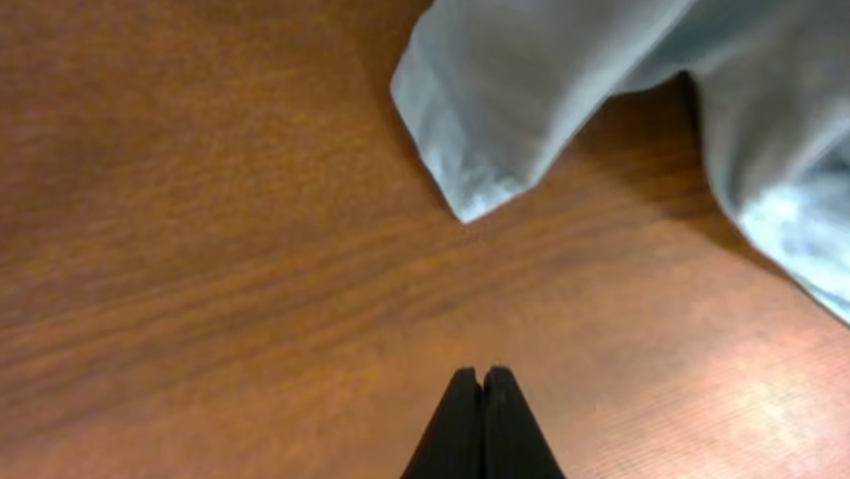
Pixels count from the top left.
Question: how far to strafe and how far to raise or lower to aim at the cloth seen at (837,4)
A. right: 8.5cm, then down: 5.7cm
B. left: 8.5cm, then down: 5.7cm
C. left: 8.5cm, then up: 5.7cm
D. right: 8.5cm, then up: 5.7cm
Answer: D. right: 8.5cm, then up: 5.7cm

Question: Approach-axis distance from fingertips to the cloth seen at (837,4), please.
A. 22.4cm
B. 6.9cm
C. 12.4cm
Answer: B. 6.9cm

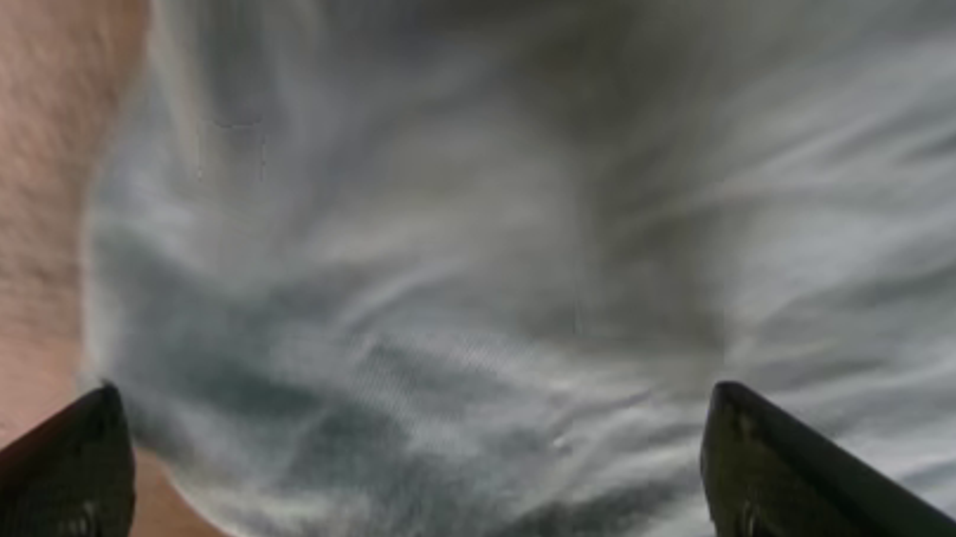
Question: how far to strafe and how far to raise or lower to aim at the fabric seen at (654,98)
A. right: 2.4cm, then down: 4.4cm
B. left: 2.4cm, then down: 4.4cm
C. left: 2.4cm, then up: 4.4cm
D. right: 2.4cm, then up: 4.4cm
Answer: D. right: 2.4cm, then up: 4.4cm

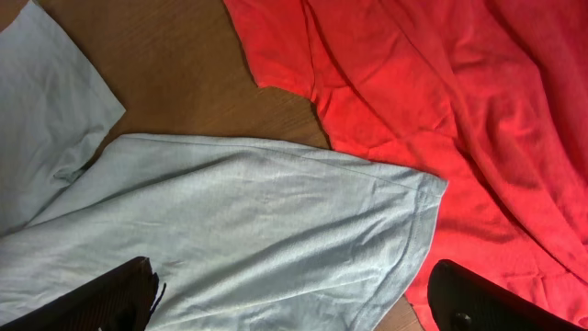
Question: how far to strafe and how far to raise or lower to aim at the cloth seen at (444,82)
A. left: 14.6cm, then up: 2.5cm
B. right: 14.6cm, then up: 2.5cm
C. left: 14.6cm, then down: 2.5cm
D. right: 14.6cm, then down: 2.5cm
Answer: B. right: 14.6cm, then up: 2.5cm

